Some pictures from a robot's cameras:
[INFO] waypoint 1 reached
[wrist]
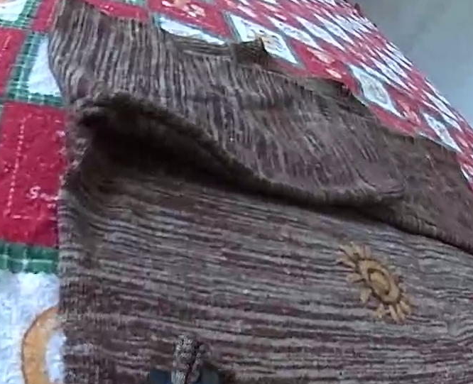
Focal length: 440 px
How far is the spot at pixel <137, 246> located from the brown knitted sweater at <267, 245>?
~2.6 in
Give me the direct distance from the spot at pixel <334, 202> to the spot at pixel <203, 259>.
~4.4 in
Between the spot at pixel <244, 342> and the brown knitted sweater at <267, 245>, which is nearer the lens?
The spot at pixel <244, 342>
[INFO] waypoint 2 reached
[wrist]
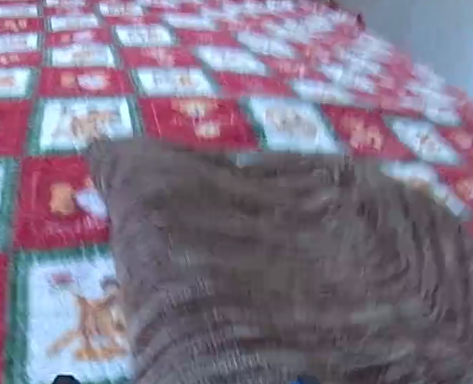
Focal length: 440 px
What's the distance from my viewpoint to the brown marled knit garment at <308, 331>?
~6.2 in
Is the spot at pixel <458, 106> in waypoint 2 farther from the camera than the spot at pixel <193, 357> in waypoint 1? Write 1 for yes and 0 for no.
1
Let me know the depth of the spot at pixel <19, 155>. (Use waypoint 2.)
~11.3 in
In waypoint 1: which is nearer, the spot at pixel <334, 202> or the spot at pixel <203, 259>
The spot at pixel <203, 259>
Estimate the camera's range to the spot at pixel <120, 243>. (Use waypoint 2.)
~7.2 in
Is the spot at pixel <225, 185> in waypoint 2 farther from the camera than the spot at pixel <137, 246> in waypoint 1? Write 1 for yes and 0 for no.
1
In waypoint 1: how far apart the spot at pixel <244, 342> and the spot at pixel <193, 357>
~1.0 in
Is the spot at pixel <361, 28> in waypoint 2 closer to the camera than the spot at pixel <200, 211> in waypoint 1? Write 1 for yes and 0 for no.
0
